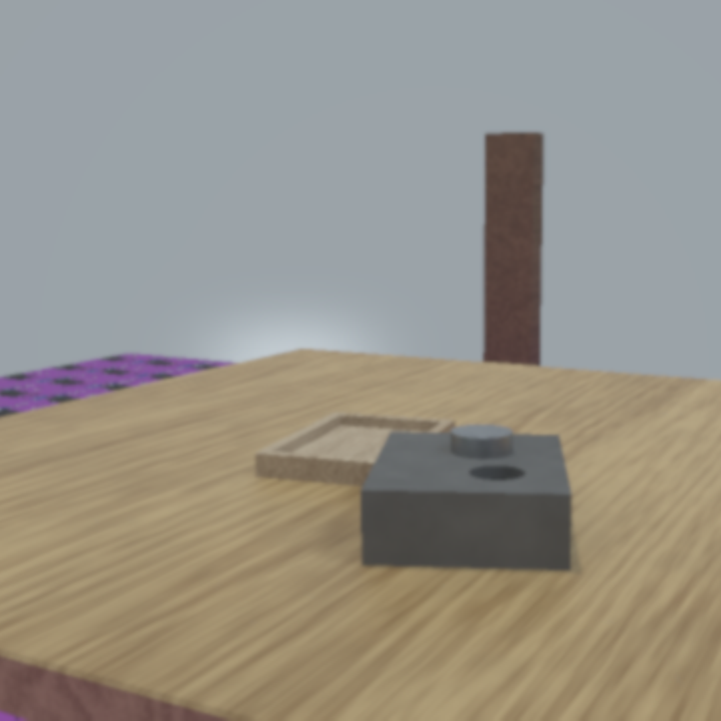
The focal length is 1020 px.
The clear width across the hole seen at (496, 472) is 3.2cm.
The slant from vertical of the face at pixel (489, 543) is 0 degrees.
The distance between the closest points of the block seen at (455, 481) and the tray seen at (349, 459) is 0.9cm.
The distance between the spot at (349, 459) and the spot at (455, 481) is 16.0cm.
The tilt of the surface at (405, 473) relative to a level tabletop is 0 degrees.
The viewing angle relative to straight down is 81 degrees.
